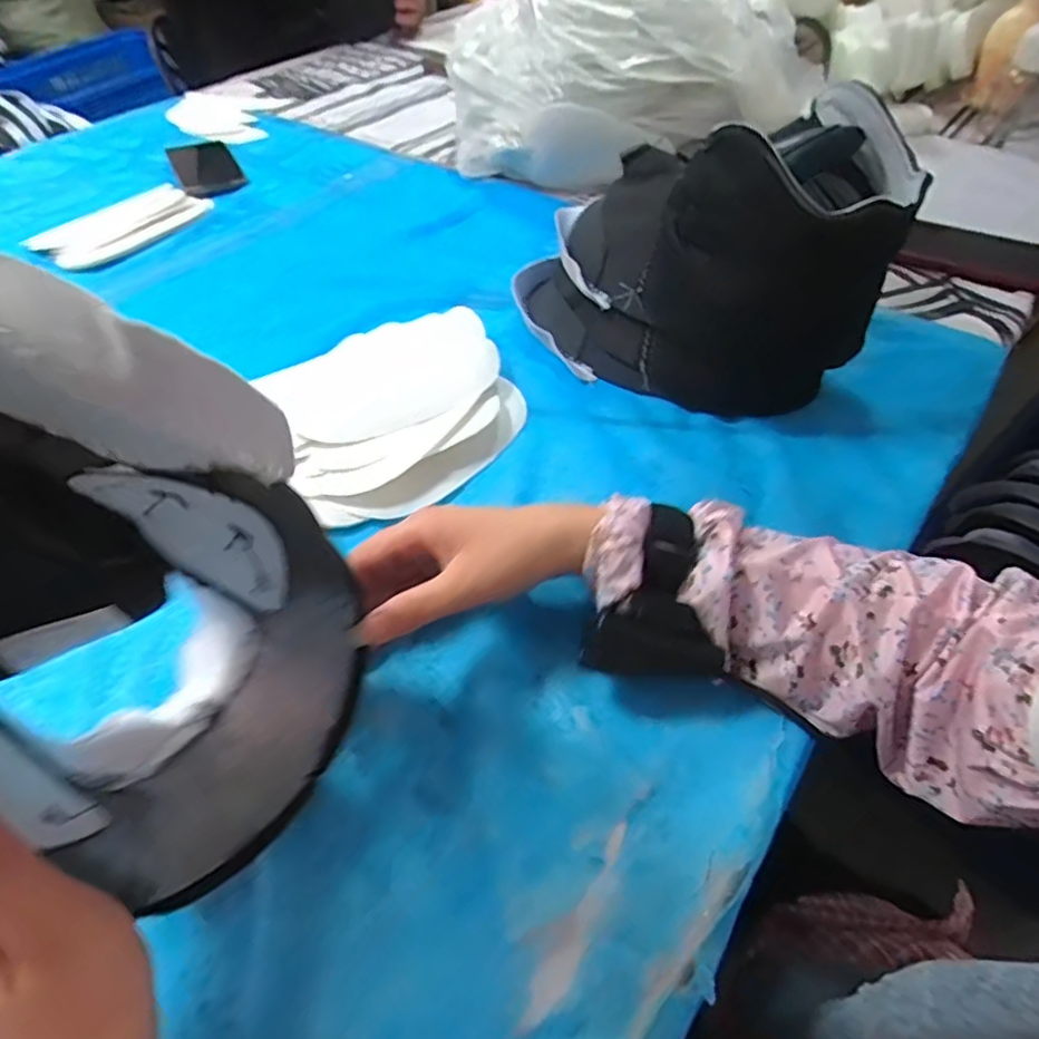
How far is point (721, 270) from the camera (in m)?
0.42
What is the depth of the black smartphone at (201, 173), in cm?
80.1
